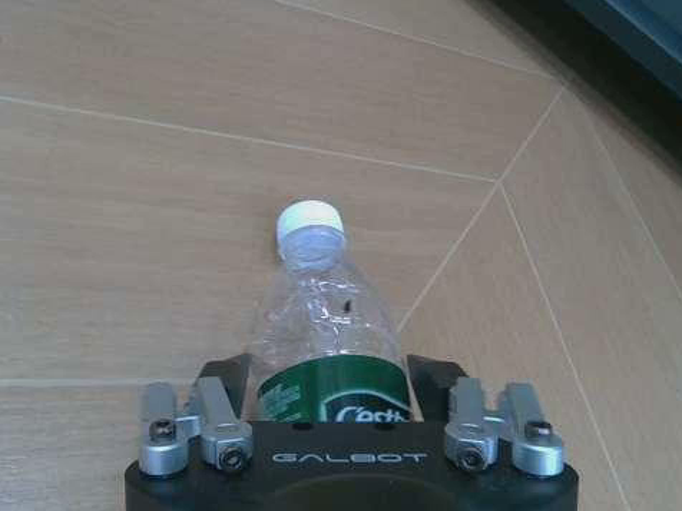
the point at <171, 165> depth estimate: 28.1 centimeters
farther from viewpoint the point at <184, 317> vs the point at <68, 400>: the point at <184, 317>
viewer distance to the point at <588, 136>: 49.1 centimeters
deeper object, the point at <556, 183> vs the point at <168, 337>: the point at <556, 183>
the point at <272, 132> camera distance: 32.6 centimeters
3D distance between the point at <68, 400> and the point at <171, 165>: 12.7 centimeters
